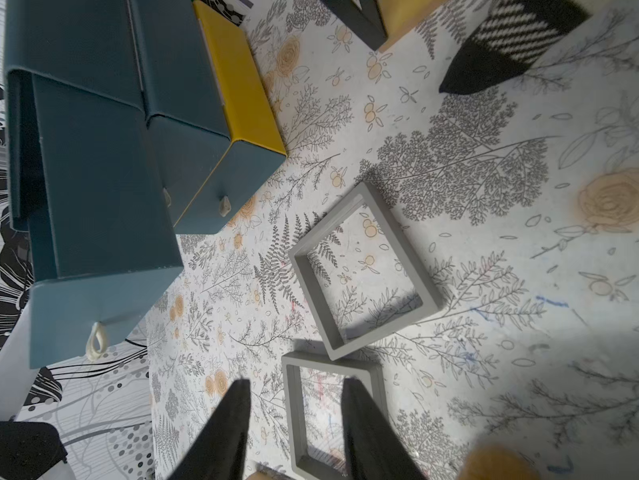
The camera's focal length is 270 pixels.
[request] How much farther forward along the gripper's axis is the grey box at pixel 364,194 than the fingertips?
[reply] 154 mm
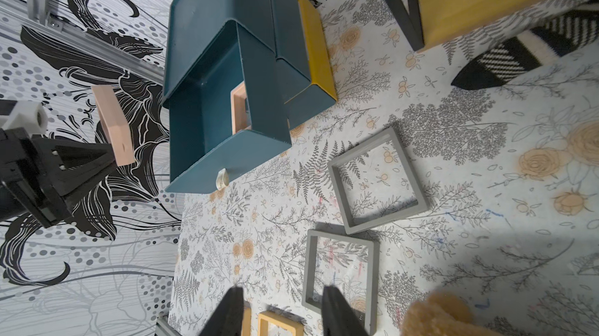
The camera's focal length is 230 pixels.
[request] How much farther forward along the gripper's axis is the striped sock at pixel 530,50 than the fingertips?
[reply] 185 mm
